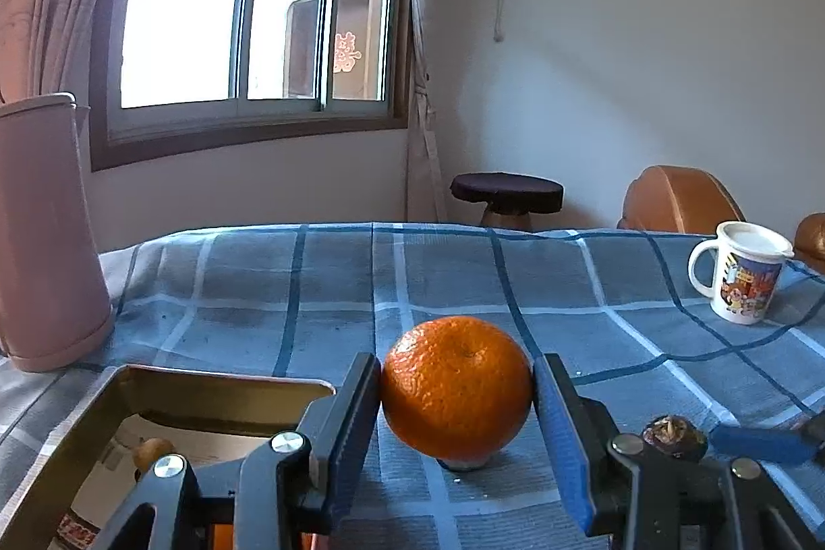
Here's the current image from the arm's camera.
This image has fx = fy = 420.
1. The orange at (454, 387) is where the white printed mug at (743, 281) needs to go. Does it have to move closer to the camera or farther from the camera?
closer
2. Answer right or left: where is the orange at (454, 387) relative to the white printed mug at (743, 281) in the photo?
left
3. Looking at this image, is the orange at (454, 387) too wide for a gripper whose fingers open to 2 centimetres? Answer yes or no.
yes
